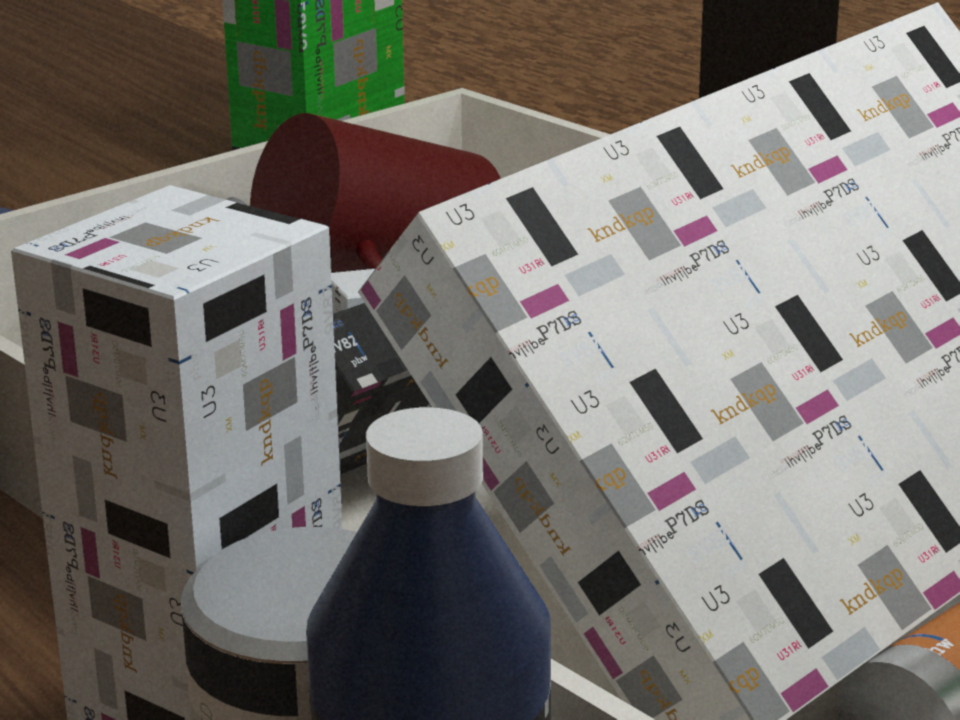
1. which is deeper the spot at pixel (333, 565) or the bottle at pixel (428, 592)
the spot at pixel (333, 565)
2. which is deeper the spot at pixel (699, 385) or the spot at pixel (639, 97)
the spot at pixel (639, 97)
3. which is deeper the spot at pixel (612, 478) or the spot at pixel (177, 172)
the spot at pixel (177, 172)
